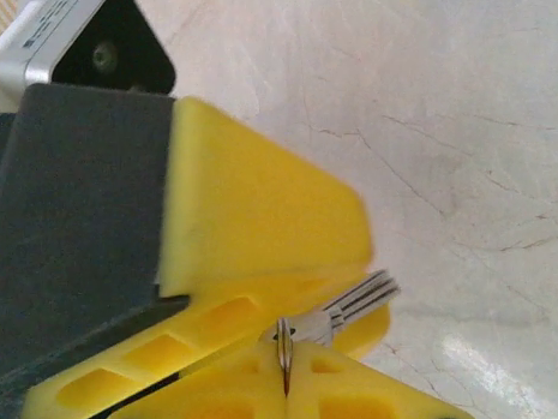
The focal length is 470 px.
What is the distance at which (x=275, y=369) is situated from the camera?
0.080 meters

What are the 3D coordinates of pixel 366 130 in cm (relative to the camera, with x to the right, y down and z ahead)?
(4.3, -3.9, 22.8)

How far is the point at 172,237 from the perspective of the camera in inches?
2.52

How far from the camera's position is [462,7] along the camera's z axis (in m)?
0.189

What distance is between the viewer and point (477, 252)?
0.187 metres

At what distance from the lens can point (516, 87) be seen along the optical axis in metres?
0.174

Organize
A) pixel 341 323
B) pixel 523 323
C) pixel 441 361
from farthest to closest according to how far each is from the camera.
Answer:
pixel 441 361 > pixel 523 323 > pixel 341 323

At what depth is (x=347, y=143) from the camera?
23.7 cm

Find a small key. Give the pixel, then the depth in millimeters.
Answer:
(354, 301), 116 millimeters

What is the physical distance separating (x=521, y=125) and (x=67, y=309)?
16.8cm

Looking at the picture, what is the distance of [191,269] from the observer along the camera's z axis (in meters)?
0.062

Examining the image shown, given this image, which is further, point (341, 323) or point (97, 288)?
point (341, 323)

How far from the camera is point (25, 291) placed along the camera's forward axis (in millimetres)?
64

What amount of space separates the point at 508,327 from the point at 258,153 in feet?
0.475

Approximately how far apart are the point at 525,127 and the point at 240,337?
14.2 centimetres

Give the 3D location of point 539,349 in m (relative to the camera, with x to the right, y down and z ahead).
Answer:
(0.093, 0.050, 0.169)

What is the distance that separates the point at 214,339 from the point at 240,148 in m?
0.031

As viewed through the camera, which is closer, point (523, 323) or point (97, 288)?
point (97, 288)
